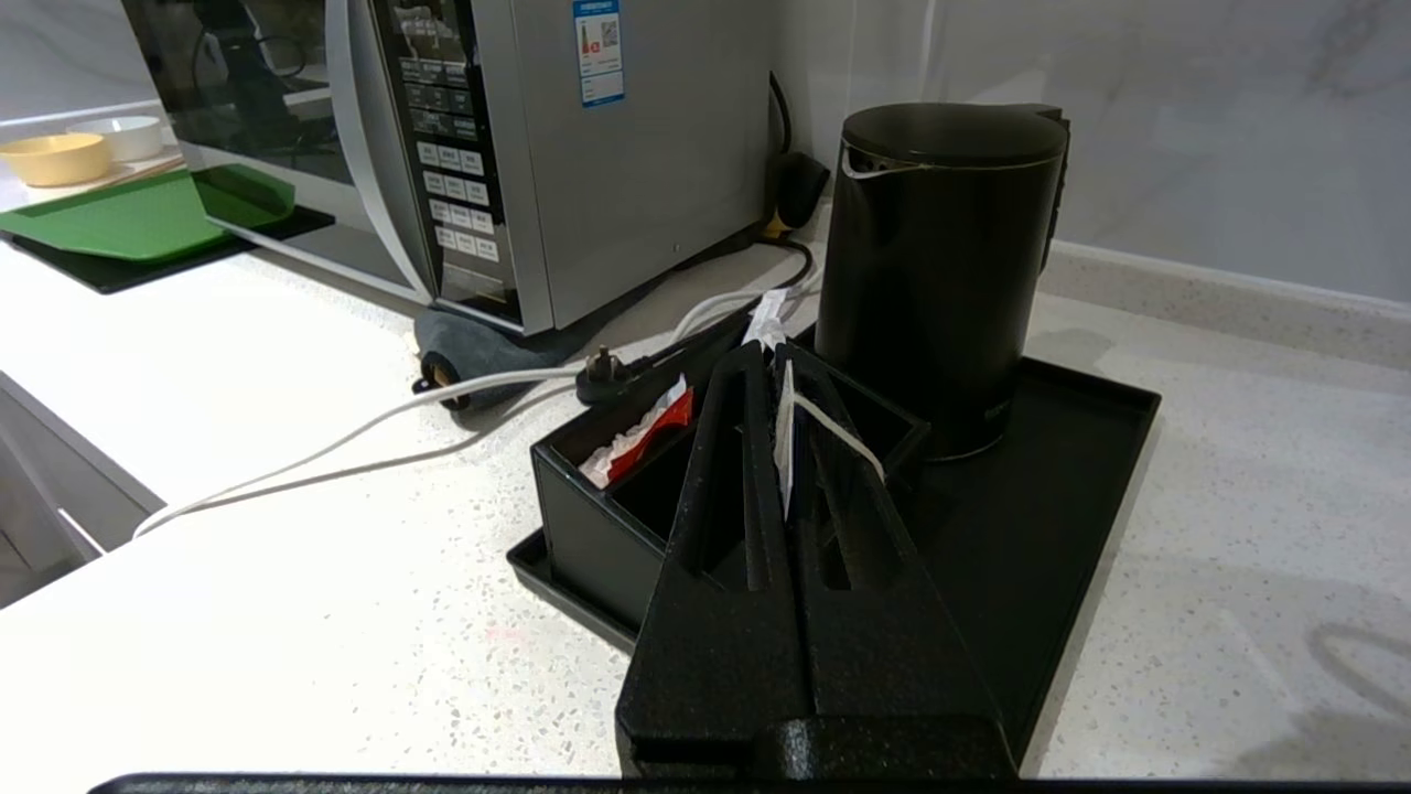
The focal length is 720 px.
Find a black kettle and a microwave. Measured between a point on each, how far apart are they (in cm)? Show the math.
Black kettle: at (938, 276), depth ≈ 37.6 cm
Microwave: at (573, 156), depth ≈ 49.1 cm
Gap across the image ≈ 23.6 cm
Depth gap = 49.1 - 37.6 = 11.5 cm
Distance = √(gap across the image² + depth gap²) = √(23.6² + 11.5²) = 26.3 cm
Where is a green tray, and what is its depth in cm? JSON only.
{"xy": [131, 214], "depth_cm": 78.8}
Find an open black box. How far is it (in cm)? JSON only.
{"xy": [618, 475], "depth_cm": 30.6}
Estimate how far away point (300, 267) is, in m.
0.712
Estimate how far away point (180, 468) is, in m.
0.449
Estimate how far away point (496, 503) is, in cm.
41.3
